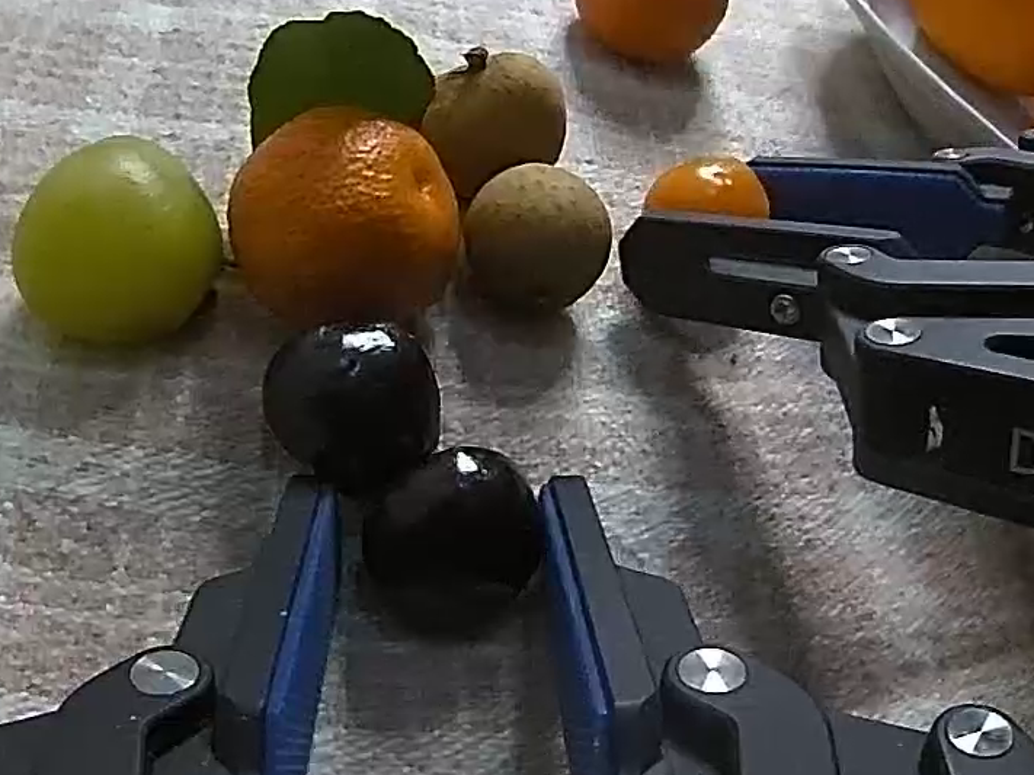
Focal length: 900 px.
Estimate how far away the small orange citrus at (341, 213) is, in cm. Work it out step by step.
Real size ≈ 3.5 cm
Edge pixels: (228, 223), (456, 204)
Size in pixels = √((456 − 228)² + (223 − 204)²) = 229 px
Depth = focal length × real size / size in pixels = 900 × 3.5 / 229 = 13.8 cm
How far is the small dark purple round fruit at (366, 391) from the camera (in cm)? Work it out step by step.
Real size ≈ 2.4 cm
Edge pixels: (285, 448), (425, 352)
Size in pixels = √((425 − 285)² + (448 − 352)²) = 170 px
Depth = focal length × real size / size in pixels = 900 × 2.4 / 170 = 12.7 cm
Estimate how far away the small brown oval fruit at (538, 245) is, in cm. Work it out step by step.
Real size ≈ 2.5 cm
Edge pixels: (538, 165), (538, 310)
Size in pixels = 310 − 165 = 145 px
Depth = focal length × real size / size in pixels = 900 × 2.5 / 145 = 15.5 cm
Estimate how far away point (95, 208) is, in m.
0.126
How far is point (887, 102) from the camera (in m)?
0.238
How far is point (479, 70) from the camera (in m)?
0.160
